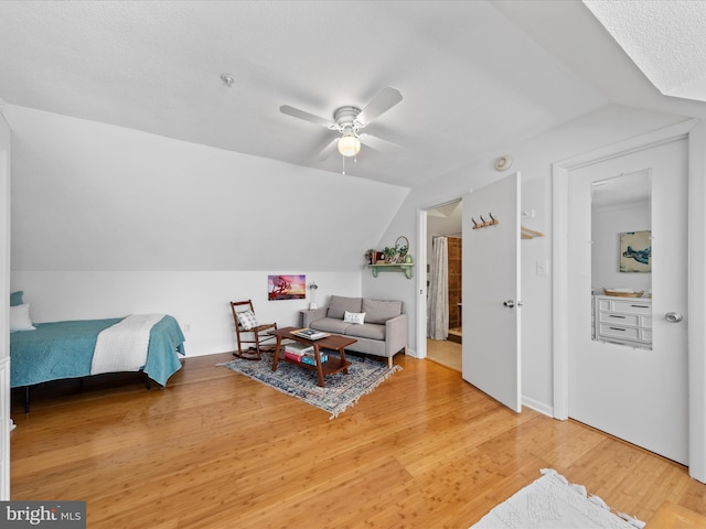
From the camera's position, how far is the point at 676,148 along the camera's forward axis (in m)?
1.92

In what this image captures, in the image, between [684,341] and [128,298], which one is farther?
[128,298]

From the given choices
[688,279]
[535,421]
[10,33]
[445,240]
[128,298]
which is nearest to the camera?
[10,33]

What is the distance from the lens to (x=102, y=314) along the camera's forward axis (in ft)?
12.3

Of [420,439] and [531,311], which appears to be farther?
[531,311]

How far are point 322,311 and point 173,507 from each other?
3445 millimetres

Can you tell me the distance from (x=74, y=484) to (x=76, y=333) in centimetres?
173

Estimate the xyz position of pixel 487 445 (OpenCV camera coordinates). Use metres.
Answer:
(0.98, 1.32, 2.10)

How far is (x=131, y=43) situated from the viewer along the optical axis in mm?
1604

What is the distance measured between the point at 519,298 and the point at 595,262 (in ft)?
2.06

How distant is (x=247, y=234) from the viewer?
406cm

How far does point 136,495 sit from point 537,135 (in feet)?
13.1

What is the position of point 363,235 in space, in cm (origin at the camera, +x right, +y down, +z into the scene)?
(18, -50, 489)

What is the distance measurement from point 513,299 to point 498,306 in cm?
24

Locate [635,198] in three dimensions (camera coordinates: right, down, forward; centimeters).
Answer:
(209, -49, 213)

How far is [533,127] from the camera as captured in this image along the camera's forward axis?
8.39 feet

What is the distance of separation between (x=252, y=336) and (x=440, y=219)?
4.08 meters

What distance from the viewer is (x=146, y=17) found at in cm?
144

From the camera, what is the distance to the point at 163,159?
290cm

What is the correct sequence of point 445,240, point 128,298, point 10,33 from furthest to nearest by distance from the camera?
point 445,240
point 128,298
point 10,33

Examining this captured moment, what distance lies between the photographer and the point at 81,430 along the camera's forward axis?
2.31 m

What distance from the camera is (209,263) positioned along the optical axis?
4.24 metres
